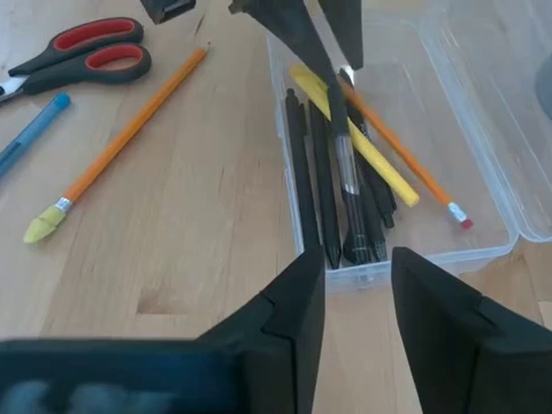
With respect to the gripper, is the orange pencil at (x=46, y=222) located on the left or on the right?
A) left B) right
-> A
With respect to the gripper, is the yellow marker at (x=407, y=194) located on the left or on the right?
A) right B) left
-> A
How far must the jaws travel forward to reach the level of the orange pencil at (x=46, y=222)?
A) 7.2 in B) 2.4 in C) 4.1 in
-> C
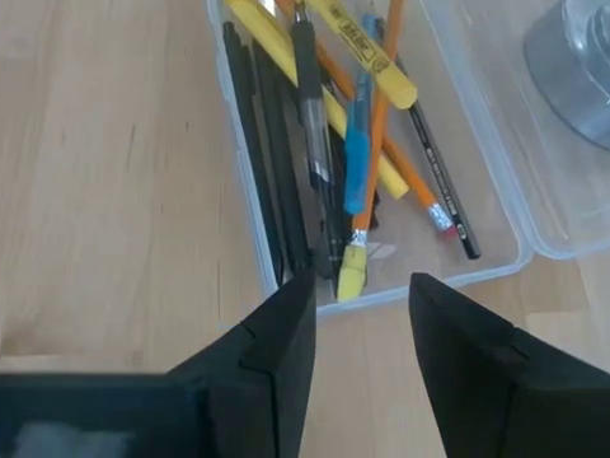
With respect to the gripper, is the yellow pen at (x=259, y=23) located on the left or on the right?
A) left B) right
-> A
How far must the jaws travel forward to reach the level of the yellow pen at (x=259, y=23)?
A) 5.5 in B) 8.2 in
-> A
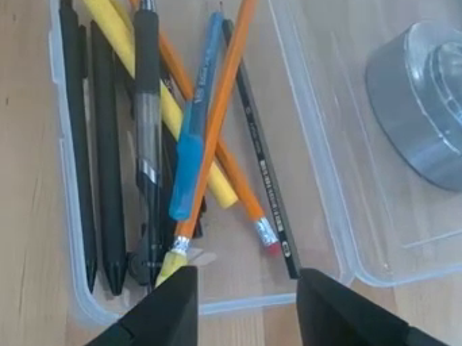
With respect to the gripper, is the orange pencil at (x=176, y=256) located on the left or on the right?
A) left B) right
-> A
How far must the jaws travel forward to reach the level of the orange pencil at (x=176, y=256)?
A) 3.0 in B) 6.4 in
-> A
